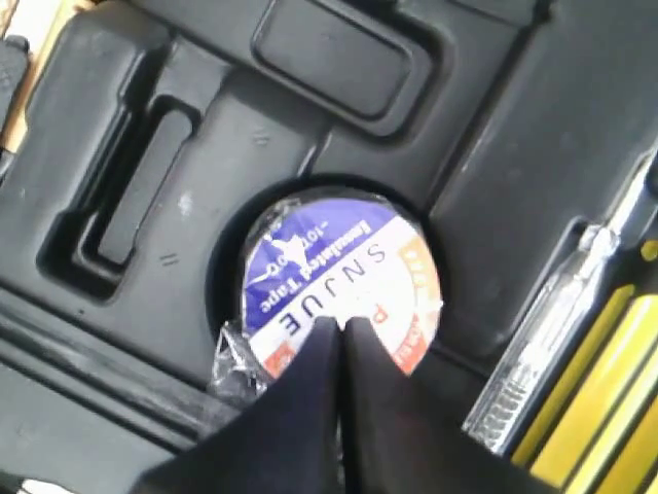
### distance camera the surface at (571, 472)
Estimated at 0.137 m.

### Is the surface at (284, 385) or the surface at (600, 117) the nearer one?
The surface at (284, 385) is in front.

### Need the farther of the surface at (335, 393) and the surface at (524, 303) from the camera.
The surface at (524, 303) is the more distant one.

### Give me the depth of the surface at (175, 145).
That's 0.137 m.

### In this image, is the surface at (312, 357) over 0.045 m away from the camera? Write 1 for yes and 0 for no.
1

